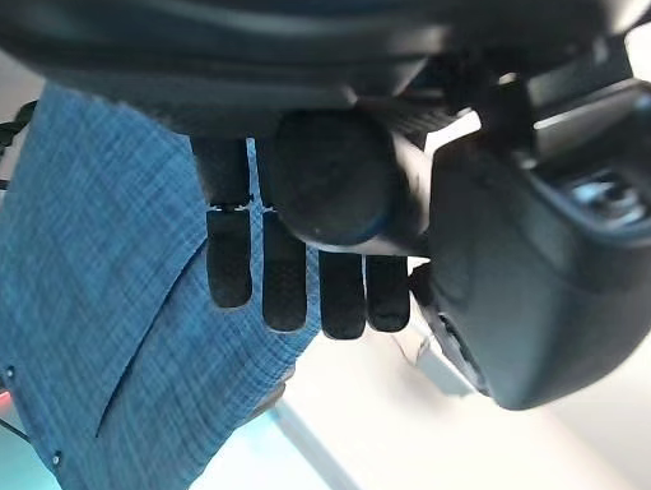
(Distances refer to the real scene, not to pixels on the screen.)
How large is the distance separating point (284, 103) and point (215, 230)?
0.075 m

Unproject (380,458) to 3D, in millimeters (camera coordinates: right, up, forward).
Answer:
(164, -641, 1124)

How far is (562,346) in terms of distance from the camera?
62mm

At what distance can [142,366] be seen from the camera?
29.0cm

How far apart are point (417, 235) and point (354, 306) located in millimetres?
48

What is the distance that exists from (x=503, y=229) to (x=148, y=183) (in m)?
0.298

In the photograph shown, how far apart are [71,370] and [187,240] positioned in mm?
189

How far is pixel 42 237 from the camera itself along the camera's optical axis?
381 millimetres

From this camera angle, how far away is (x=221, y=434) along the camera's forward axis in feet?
0.783

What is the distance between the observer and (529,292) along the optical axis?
62 millimetres

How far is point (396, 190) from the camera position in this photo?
75 mm

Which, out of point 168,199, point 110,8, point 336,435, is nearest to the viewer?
point 110,8

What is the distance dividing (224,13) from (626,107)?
55mm

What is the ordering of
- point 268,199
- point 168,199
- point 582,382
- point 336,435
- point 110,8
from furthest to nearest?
point 336,435 → point 168,199 → point 268,199 → point 582,382 → point 110,8

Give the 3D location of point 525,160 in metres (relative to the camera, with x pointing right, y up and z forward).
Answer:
(0.030, 0.013, 0.058)

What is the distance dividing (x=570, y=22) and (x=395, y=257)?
83 millimetres

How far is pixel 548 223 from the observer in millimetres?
56

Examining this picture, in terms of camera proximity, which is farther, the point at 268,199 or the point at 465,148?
the point at 268,199

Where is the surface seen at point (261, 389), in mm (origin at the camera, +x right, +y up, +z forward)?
(-40, -90, 235)

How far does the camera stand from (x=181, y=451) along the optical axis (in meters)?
0.252

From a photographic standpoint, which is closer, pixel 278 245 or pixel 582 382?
pixel 582 382

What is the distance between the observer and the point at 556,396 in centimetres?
7.4
